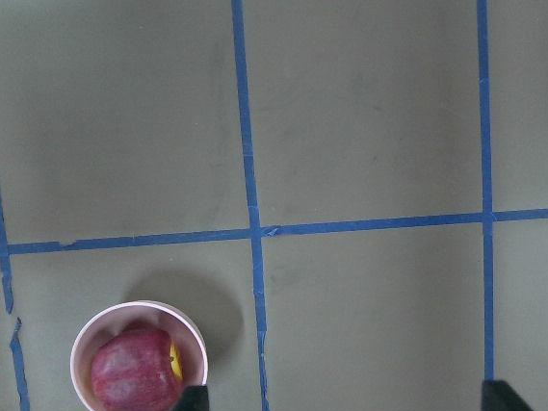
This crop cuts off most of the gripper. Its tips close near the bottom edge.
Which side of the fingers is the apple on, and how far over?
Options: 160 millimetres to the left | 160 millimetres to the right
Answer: 160 millimetres to the left
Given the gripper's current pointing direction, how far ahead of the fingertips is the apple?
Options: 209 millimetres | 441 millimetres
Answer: 209 millimetres
